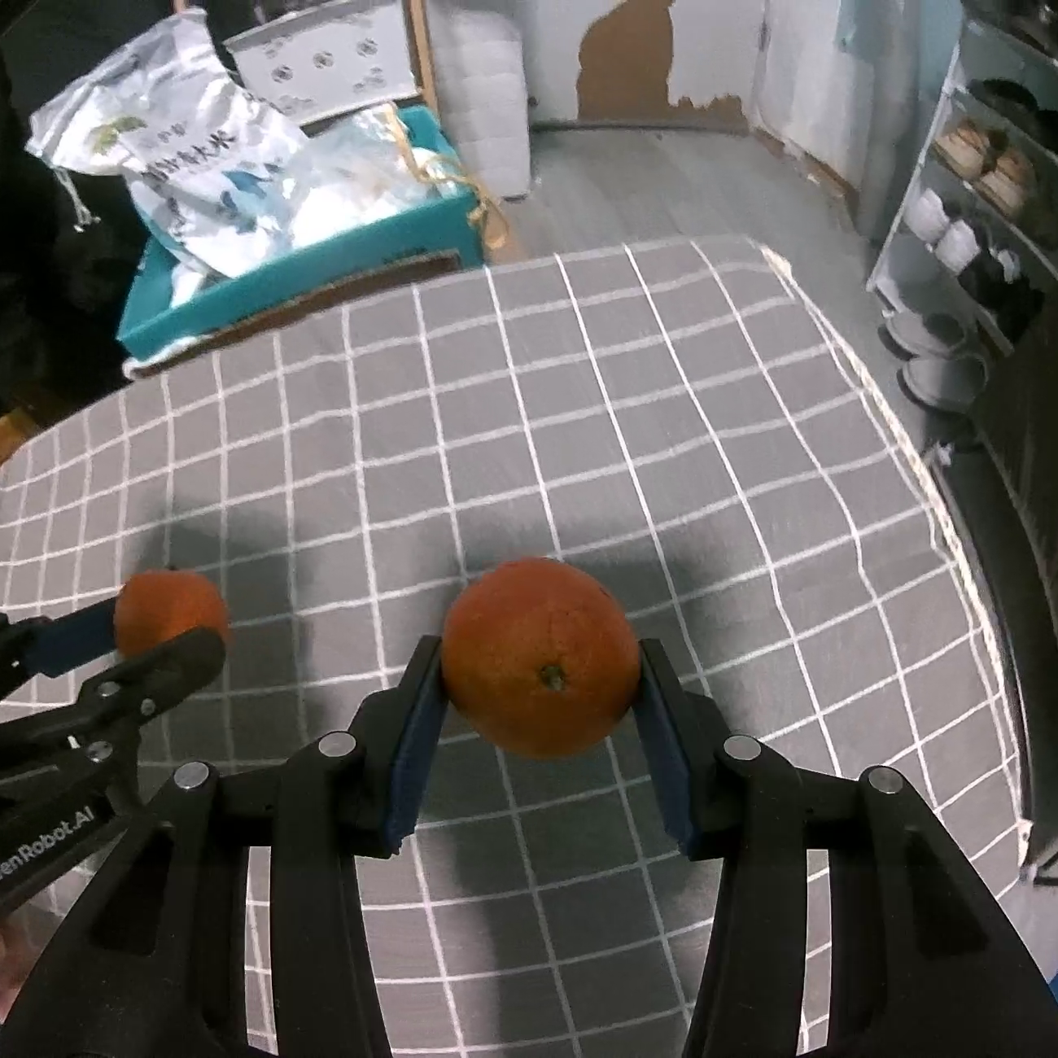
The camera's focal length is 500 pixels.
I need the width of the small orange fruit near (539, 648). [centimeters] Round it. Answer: 4 centimeters
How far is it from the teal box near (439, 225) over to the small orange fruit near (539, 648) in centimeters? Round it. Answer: 39 centimeters
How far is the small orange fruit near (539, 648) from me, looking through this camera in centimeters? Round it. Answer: 9 centimeters
